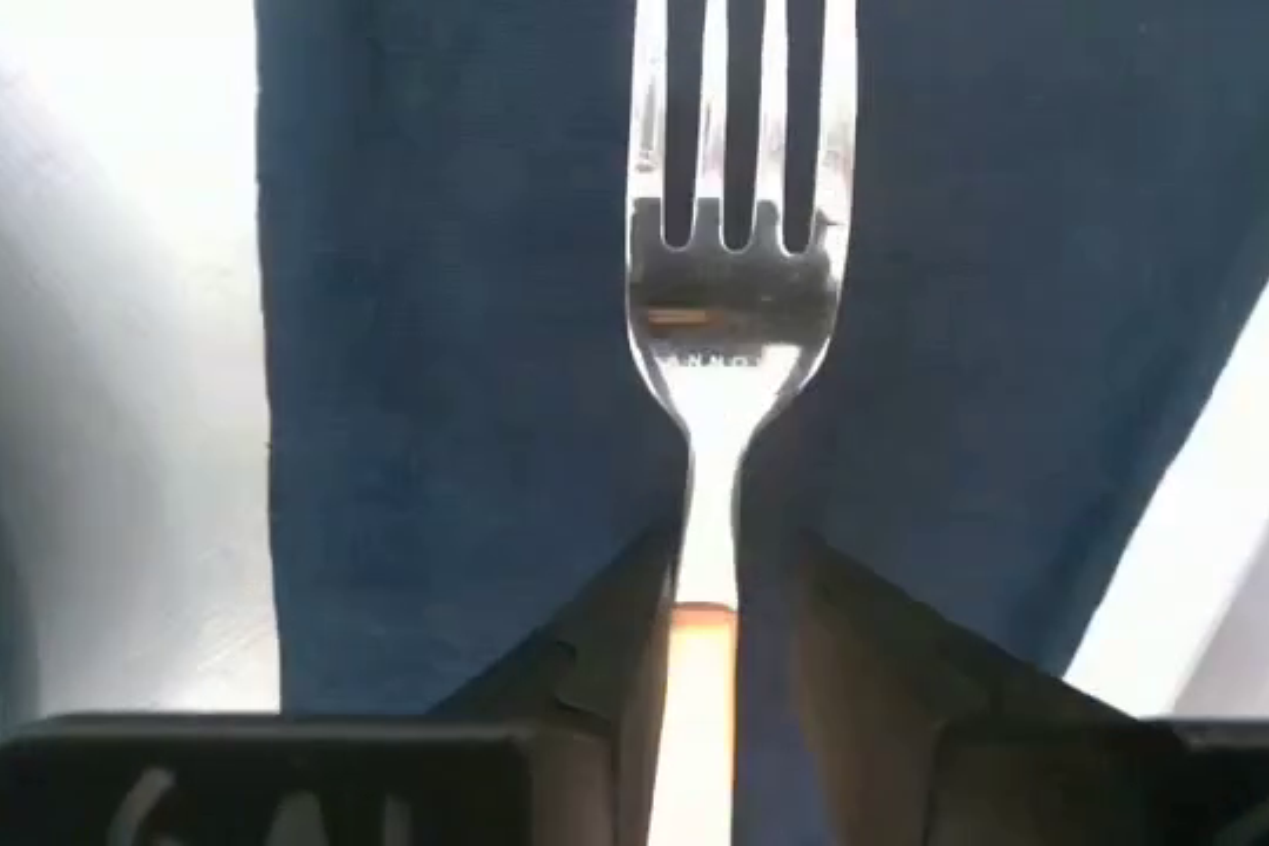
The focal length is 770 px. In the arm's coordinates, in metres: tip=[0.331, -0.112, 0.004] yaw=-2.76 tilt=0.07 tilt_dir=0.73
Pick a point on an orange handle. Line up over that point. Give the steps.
Orange handle: pixel (701, 647)
Where the gripper would land: (726, 556)
Error right in the image ≈ -0.003 m
Error up in the image ≈ -0.013 m
Image right, in the arm's axes = (cos(yaw), sin(yaw)) = (cos(-2.76), sin(-2.76)) = (-0.928, -0.372)
Image up, in the arm's axes = (-sin(yaw), cos(yaw)) = (0.372, -0.928)
Move = error right · image right + error up · image up = -0.003 · (-0.928, -0.372) + (-0.013) · (0.372, -0.928) = (-0.002, 0.013) m
Goal = tip + move = (0.331, -0.112) + (-0.002, 0.013) = (0.329, -0.099) m
Length of the move = √((-0.002)² + 0.013²) = 0.013 m
Lined up before moving (within 0.02 m)? 0.013 < 0.02, so yes
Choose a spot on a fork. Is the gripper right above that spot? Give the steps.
Fork: pixel (736, 287)
Where the gripper would land: (726, 556)
Error right in the image ≈ 0.000 m
Error up in the image ≈ 0.039 m
Image right, in the arm's axes = (cos(yaw), sin(yaw)) = (cos(-2.76), sin(-2.76)) = (-0.928, -0.372)
Image up, in the arm's axes = (-sin(yaw), cos(yaw)) = (0.372, -0.928)
Move = error right · image right + error up · image up = 0.000 · (-0.928, -0.372) + 0.039 · (0.372, -0.928) = (0.015, -0.036) m
Goal = tip + move = (0.331, -0.112) + (0.015, -0.036) = (0.346, -0.148) m
Length of the move = √(0.015² + (-0.036)²) = 0.039 m
Lined up (within 0.02 m)? 0.039 ≥ 0.02, so no
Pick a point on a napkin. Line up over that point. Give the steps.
Napkin: pixel (440, 353)
Where the gripper would land: (726, 556)
Error right in the image ≈ -0.039 m
Error up in the image ≈ 0.029 m
Image right, in the arm's axes = (cos(yaw), sin(yaw)) = (cos(-2.76), sin(-2.76)) = (-0.928, -0.372)
Image up, in the arm's axes = (-sin(yaw), cos(yaw)) = (0.372, -0.928)
Move = error right · image right + error up · image up = -0.039 · (-0.928, -0.372) + 0.029 · (0.372, -0.928) = (0.047, -0.012) m
Goal = tip + move = (0.331, -0.112) + (0.047, -0.012) = (0.378, -0.124) m
Length of the move = √(0.047² + (-0.012)²) = 0.049 m
Lined up before moving (within 0.02 m)? 0.049 ≥ 0.02, so no
